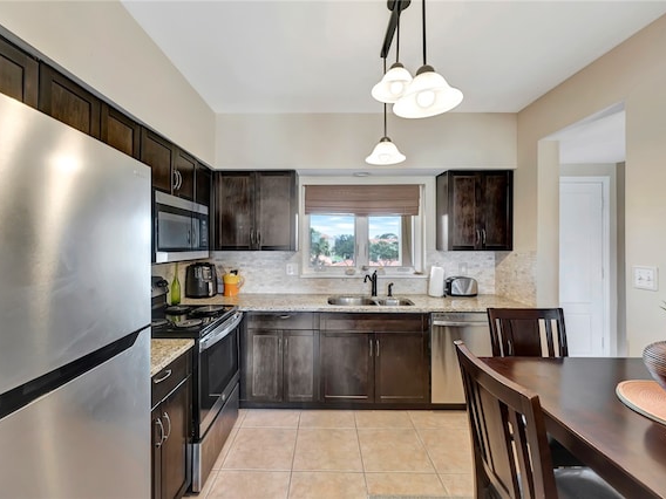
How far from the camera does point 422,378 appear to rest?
276cm

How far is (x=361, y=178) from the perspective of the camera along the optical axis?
339 cm

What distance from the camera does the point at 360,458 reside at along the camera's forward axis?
2.17 m

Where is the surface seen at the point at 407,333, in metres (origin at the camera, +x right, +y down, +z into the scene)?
(0.63, 0.71, 2.75)

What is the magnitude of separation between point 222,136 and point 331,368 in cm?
235

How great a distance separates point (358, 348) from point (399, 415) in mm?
651

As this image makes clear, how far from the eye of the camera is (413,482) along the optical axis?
1.97 meters

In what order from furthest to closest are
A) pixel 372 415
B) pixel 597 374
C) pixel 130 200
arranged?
1. pixel 372 415
2. pixel 597 374
3. pixel 130 200

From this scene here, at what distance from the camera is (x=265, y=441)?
233 cm

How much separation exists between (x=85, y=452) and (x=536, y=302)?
310cm

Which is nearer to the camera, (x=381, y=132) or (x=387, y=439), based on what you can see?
(x=387, y=439)

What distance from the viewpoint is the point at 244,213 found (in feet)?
10.0

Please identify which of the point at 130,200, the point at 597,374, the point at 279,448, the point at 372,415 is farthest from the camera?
the point at 372,415

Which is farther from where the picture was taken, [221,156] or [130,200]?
[221,156]

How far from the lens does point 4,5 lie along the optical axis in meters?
0.99

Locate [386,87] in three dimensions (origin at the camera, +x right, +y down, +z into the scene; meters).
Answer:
(0.23, -0.70, 1.39)

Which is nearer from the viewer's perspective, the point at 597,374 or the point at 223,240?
the point at 597,374

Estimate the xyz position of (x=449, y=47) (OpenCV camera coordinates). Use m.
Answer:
(0.72, -1.26, 2.02)

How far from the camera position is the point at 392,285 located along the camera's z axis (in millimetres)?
3352

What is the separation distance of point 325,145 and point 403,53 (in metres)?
1.13

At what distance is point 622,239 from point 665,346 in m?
3.41

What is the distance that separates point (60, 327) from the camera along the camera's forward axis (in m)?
0.74

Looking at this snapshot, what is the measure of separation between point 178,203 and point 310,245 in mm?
1554
